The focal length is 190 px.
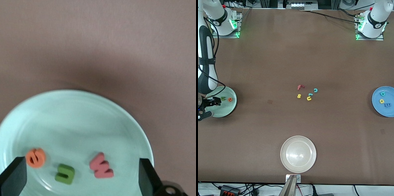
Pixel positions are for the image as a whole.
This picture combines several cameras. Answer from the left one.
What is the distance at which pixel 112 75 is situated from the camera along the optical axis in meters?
0.228

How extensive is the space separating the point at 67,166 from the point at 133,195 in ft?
0.308

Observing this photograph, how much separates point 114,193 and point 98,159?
5.6cm

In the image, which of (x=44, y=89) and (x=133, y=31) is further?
(x=44, y=89)

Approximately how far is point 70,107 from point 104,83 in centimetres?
5.2

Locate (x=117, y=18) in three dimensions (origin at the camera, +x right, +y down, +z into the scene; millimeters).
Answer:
(22, -89, 212)

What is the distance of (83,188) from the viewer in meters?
0.266

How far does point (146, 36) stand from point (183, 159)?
0.536 feet

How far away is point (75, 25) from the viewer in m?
0.217

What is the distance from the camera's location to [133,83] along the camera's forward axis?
22.9 cm

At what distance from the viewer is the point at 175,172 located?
25.5 cm

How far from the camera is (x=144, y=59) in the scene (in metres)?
0.221

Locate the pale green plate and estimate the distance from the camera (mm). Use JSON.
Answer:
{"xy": [71, 116], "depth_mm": 240}

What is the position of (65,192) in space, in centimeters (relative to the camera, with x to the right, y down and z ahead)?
(-4.5, 13.2, 26.9)

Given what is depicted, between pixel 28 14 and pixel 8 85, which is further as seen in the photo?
pixel 8 85

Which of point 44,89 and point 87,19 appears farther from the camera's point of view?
point 44,89

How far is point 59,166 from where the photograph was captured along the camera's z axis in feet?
0.836

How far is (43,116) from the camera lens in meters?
0.240
